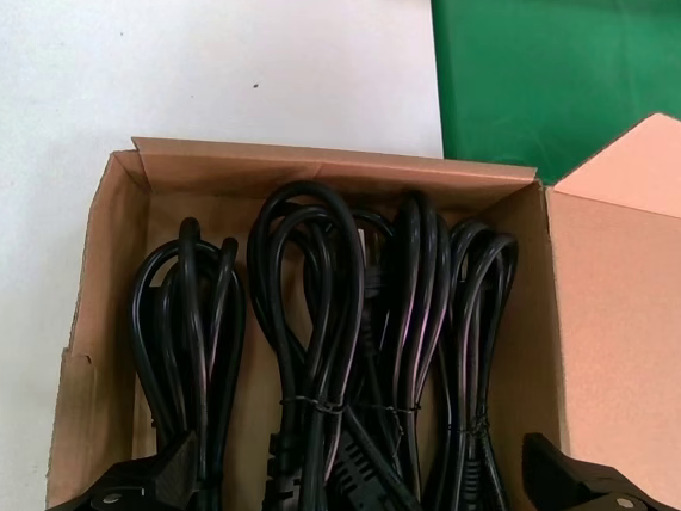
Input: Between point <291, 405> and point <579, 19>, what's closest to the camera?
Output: point <291, 405>
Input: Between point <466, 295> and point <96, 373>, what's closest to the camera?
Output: point <96, 373>
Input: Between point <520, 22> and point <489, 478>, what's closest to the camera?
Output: point <489, 478>
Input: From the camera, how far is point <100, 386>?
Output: Looks like 170 millimeters.
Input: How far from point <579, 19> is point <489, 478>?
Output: My estimate is 284 millimeters.
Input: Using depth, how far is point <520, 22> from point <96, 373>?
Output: That's roughly 300 millimeters.
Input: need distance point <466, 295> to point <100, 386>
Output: 150 millimeters or so.
